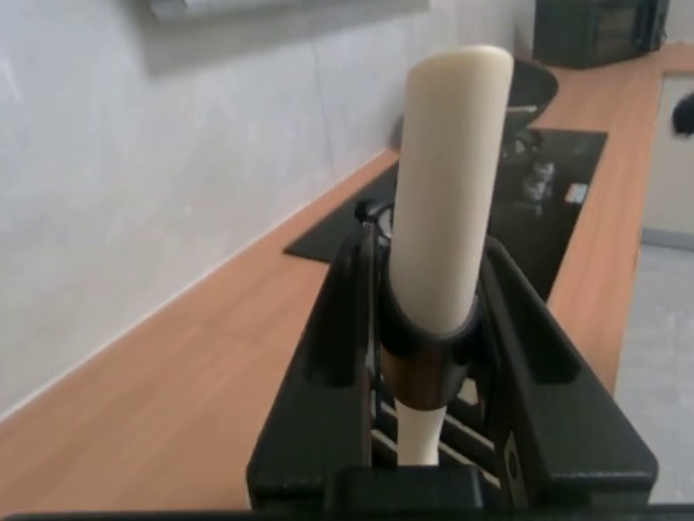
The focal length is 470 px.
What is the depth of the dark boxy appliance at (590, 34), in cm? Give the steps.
Real span ≈ 41.9 cm
Edge pixels: (535, 34), (664, 34)
Span in the image = 664 − 535 = 129 px
Depth = focal length × real span ÷ span in the image = 470 × 41.9 ÷ 129 = 152.7 cm
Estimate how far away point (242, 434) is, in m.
0.44
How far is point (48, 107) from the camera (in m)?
0.46
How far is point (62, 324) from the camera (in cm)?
52.1
